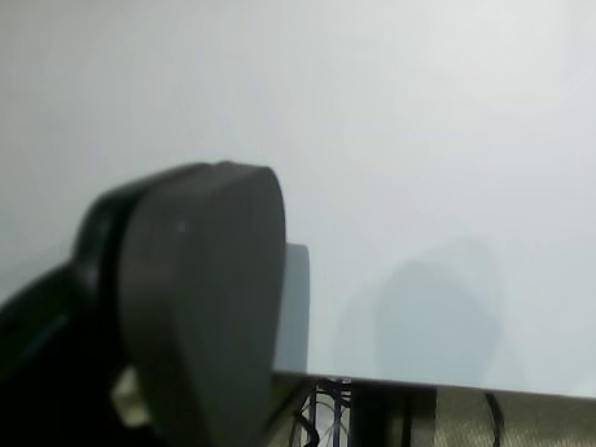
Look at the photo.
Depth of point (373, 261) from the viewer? 14.5 cm
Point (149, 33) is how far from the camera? 15.2 cm
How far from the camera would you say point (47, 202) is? 15.8 cm
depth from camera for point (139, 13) 15.2 cm
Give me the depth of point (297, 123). 14.7 cm
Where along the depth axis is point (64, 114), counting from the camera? 15.6 cm
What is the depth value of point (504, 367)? 14.1 cm
